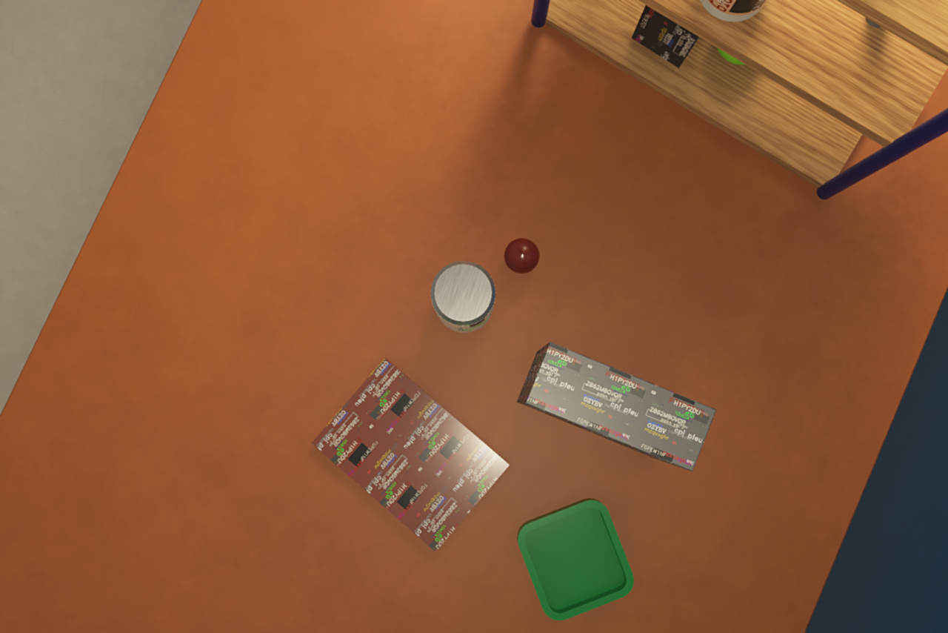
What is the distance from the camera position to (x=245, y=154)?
44.98 inches

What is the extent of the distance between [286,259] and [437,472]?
295 mm

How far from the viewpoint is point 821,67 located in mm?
941

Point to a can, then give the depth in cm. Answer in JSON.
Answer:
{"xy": [463, 296], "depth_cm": 100.6}

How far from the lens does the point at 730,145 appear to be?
1.142m

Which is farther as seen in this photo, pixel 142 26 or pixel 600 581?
pixel 142 26

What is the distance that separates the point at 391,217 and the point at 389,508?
32.7 centimetres

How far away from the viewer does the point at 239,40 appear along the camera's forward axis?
1.153m

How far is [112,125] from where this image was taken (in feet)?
6.042

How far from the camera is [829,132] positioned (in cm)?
112.6

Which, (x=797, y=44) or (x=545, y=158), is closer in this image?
(x=797, y=44)

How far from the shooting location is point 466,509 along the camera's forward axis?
3.607 feet

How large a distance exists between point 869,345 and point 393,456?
0.550 m

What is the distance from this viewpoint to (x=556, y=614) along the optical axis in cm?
107.9

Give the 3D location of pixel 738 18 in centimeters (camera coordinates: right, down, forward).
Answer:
(24.9, -28.0, 93.8)

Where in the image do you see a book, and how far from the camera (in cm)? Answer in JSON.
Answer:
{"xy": [410, 454], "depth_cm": 110.4}

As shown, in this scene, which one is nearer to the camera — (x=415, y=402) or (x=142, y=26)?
(x=415, y=402)

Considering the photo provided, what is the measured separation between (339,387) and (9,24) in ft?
3.940

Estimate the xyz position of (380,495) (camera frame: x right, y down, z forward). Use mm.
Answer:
(-104, 198, 1101)
